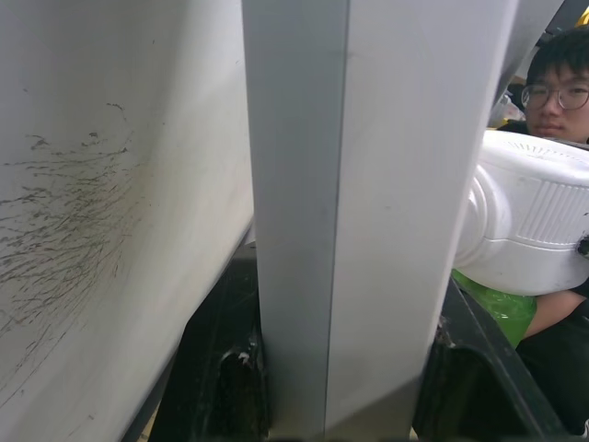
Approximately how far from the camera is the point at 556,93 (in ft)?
2.88

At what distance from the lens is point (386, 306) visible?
0.182 feet

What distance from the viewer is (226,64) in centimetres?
19.1

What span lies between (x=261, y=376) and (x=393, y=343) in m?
0.02

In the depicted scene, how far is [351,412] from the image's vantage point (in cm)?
6.3

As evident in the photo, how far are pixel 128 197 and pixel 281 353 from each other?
4.39 inches

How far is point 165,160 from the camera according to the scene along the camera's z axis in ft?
0.55

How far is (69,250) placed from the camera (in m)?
0.12

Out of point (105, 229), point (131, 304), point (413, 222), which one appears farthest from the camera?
point (131, 304)

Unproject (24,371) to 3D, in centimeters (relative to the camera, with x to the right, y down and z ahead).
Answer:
(-9.2, 5.3, 12.5)

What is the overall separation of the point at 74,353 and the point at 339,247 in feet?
0.50

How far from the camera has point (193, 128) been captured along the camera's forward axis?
0.18 meters

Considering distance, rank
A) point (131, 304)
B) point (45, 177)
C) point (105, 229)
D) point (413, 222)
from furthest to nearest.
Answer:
point (131, 304)
point (105, 229)
point (45, 177)
point (413, 222)

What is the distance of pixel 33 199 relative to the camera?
0.316ft

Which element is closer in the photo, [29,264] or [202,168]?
[29,264]

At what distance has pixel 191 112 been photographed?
0.17 m

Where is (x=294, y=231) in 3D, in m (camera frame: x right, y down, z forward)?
(0.000, 0.002, 0.053)

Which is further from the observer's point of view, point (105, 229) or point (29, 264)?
point (105, 229)

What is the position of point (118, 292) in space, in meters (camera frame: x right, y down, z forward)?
(-0.083, 0.036, 0.174)

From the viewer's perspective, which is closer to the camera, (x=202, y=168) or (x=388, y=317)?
(x=388, y=317)

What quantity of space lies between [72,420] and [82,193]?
13.2 centimetres

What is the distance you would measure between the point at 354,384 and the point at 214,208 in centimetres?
24.2
